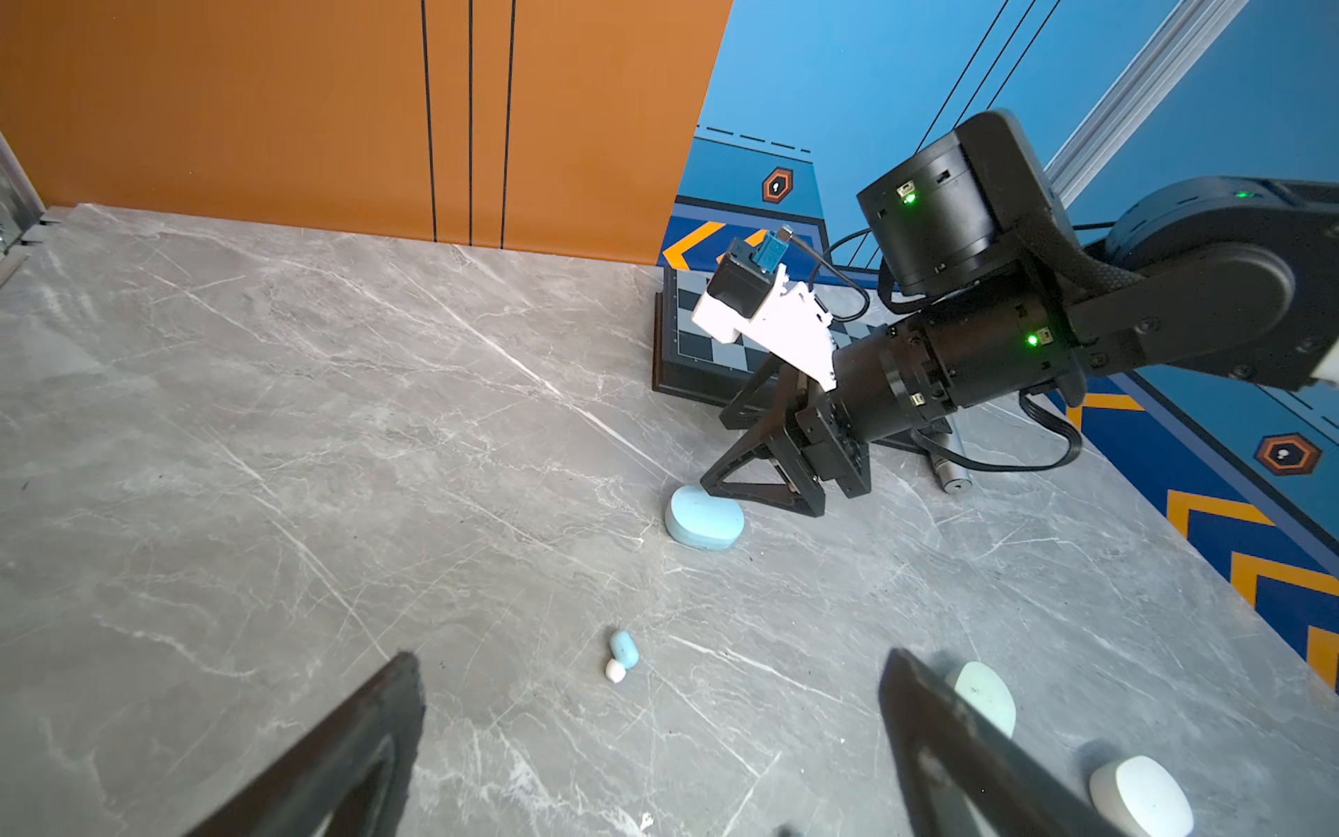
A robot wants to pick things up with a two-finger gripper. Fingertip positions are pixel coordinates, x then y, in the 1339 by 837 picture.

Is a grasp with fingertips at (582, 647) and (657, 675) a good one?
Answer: Yes

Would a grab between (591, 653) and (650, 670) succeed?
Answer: Yes

